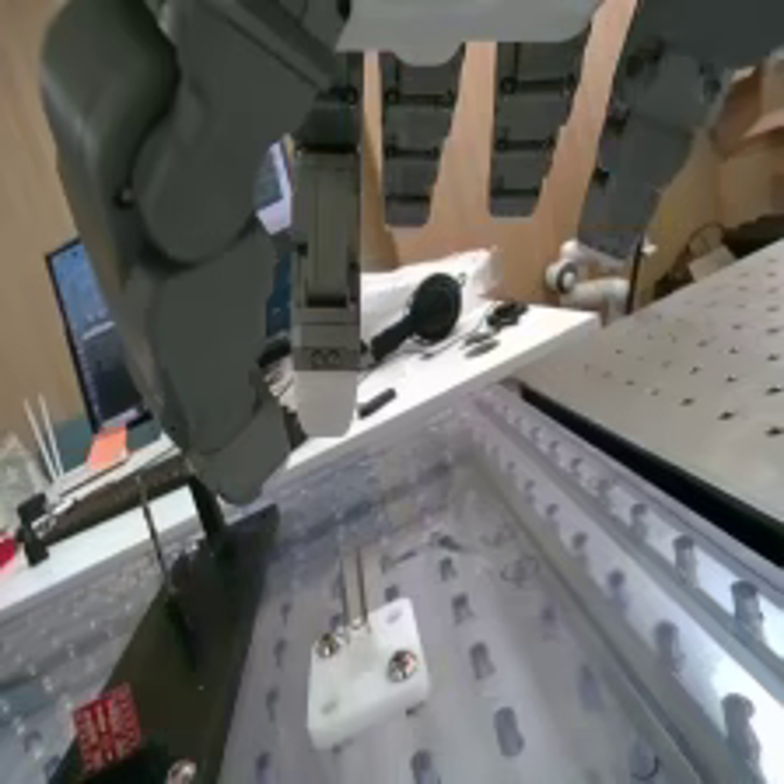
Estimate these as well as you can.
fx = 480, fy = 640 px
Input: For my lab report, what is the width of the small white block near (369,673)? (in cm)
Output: 3.9 centimeters, roughly.
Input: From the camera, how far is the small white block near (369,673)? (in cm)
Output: 15.7 centimeters or so.
